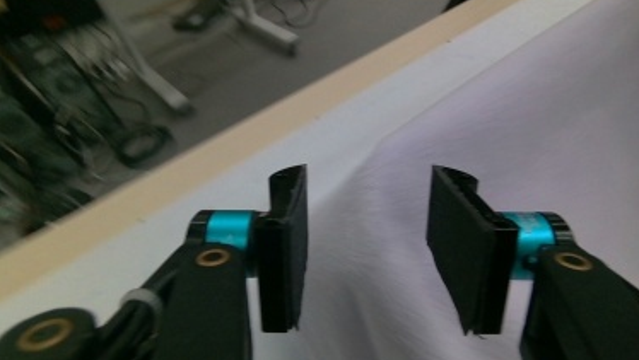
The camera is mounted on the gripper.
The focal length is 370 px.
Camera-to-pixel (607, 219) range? 0.8 feet.
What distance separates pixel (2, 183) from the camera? 4.1 feet.
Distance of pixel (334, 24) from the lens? 6.2 feet.
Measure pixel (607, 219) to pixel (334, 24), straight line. 6.0 feet.
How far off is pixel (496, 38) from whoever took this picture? 1.4 feet.
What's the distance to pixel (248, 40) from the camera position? 6.4 feet.
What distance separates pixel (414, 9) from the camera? 6.0 feet.
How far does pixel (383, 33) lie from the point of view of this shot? 5.7 feet.
